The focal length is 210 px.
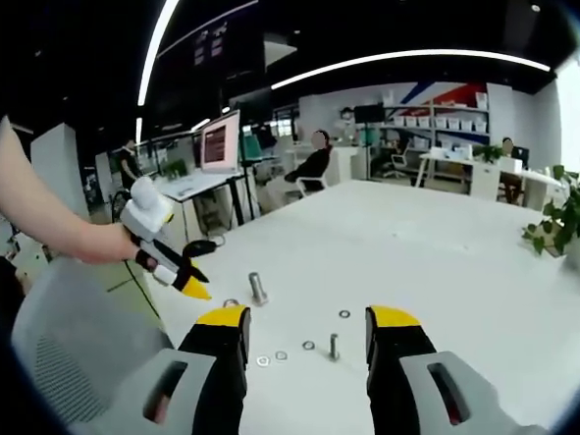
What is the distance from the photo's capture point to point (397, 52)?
7.750 feet

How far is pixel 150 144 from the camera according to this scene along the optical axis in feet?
12.33

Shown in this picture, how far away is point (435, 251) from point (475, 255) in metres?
0.12

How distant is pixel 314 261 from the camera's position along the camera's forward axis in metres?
0.49

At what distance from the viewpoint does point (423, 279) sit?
0.36 metres

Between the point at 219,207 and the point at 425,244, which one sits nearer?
the point at 425,244

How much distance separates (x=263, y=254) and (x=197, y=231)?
1498mm

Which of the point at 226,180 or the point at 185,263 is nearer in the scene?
the point at 185,263

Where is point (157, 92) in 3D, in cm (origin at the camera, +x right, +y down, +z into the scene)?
(-235.0, -217.6, 261.0)

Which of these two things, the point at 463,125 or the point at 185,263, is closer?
the point at 185,263

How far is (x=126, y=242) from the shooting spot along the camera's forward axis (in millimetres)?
223

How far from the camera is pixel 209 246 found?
60.1 centimetres

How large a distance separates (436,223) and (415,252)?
0.22 m

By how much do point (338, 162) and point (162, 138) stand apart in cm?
386.7

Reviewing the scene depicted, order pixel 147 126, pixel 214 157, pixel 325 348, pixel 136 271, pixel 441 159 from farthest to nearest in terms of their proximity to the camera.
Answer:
1. pixel 147 126
2. pixel 441 159
3. pixel 136 271
4. pixel 214 157
5. pixel 325 348

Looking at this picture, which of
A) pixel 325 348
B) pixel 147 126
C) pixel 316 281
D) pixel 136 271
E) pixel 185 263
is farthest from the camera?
pixel 147 126

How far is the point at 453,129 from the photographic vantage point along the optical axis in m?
3.16

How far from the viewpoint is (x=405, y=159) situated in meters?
4.14

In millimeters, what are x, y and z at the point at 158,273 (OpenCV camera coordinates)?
(-186, 78, 244)

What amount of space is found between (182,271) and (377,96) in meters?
5.56

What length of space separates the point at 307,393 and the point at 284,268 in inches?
12.07

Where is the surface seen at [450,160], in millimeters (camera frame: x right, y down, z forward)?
(2086, -749, 2042)

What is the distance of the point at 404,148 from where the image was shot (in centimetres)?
405.0
